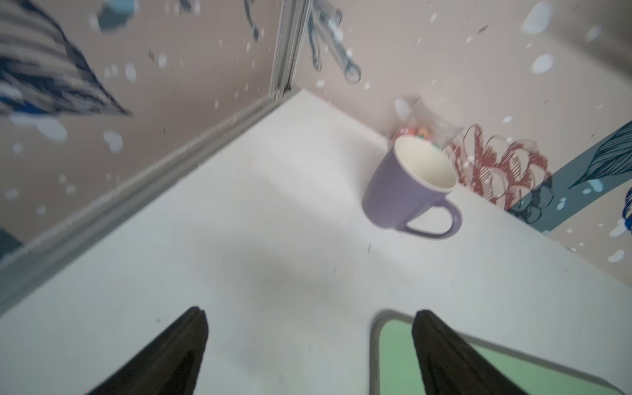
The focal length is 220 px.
Input: Hey, is the purple mug near column 413, row 178 within 7.6 cm of your fingertips right now?
Output: no
